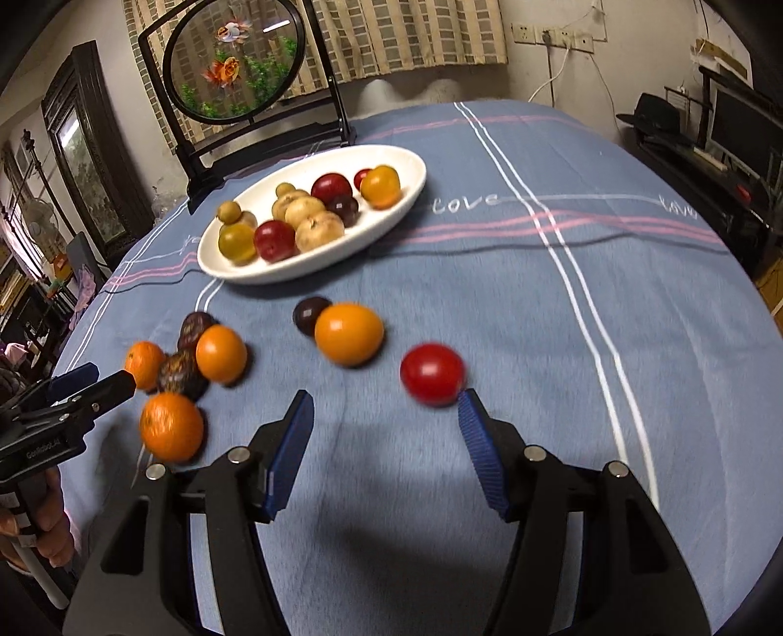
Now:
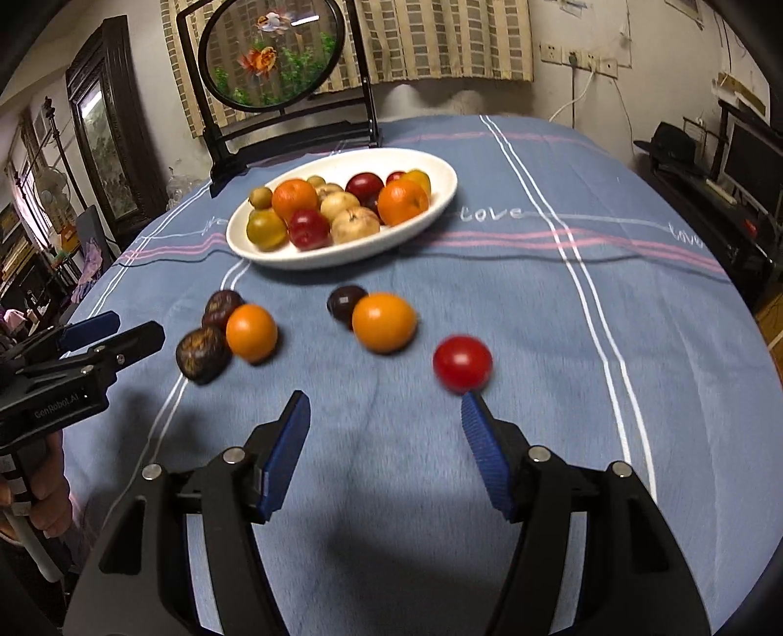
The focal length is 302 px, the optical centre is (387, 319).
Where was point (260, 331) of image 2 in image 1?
[228, 353]
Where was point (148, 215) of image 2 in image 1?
[134, 237]
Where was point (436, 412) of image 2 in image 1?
[407, 428]
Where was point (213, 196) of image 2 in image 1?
[191, 213]
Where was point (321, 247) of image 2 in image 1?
[287, 257]
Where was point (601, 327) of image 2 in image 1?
[590, 316]
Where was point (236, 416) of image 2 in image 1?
[211, 441]
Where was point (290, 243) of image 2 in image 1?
[259, 256]
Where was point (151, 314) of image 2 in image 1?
[135, 342]
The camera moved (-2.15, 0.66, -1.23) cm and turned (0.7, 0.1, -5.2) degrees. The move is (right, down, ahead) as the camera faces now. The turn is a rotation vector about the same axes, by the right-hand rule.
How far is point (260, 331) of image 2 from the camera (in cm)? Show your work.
Match in image 1: (228, 353)
Lens distortion: too large to triangulate
Depth ≈ 18.5 cm
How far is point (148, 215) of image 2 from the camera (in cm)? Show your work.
Match in image 1: (134, 237)
Lens distortion: too large to triangulate
Depth ≈ 117.2 cm
